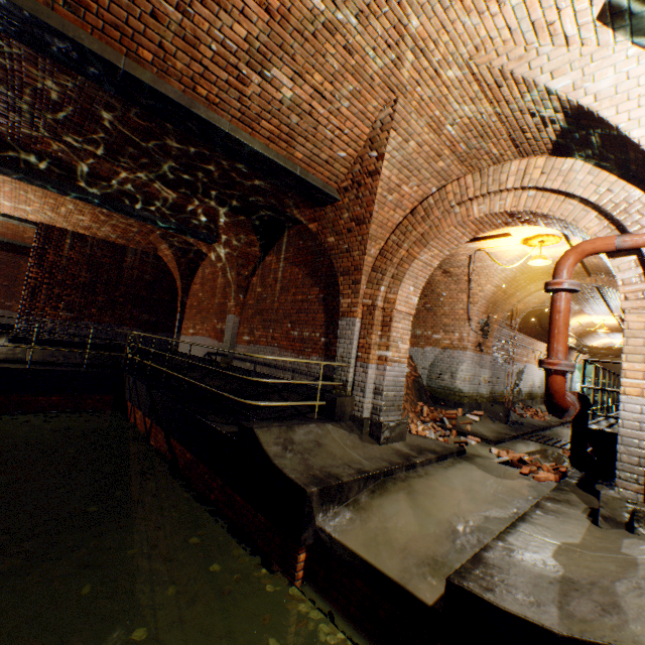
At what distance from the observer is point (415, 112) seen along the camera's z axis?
13.9ft

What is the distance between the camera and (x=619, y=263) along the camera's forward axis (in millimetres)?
3863

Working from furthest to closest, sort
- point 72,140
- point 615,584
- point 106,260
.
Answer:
point 106,260 → point 72,140 → point 615,584

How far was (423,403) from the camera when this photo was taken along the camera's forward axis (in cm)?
1020

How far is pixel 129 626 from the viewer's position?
6500 millimetres

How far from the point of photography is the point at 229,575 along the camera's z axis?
15.4 ft

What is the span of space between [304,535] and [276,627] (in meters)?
1.26

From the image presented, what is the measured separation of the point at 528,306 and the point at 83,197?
14.2 metres

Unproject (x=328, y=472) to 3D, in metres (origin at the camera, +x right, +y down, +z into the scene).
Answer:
(0.07, 1.99, 4.30)

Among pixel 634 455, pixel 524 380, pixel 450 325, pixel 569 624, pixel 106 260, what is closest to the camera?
pixel 569 624

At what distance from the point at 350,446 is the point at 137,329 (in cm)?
1069

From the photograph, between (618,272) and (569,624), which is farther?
(618,272)

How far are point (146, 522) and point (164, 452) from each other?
5.59ft

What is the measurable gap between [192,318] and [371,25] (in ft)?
37.9

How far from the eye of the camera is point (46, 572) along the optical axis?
8.09 metres

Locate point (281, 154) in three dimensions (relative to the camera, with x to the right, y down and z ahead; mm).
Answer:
(-632, -2597, 4992)

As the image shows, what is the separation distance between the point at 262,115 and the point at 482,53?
2639 mm

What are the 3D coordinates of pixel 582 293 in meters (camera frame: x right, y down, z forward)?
(8.69, -0.96, 10.80)

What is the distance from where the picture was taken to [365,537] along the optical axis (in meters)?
3.56

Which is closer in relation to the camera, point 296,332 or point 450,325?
point 296,332

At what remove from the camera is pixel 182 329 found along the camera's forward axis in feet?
44.2

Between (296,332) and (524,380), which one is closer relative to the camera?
(296,332)

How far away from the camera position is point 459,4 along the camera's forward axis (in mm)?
2891
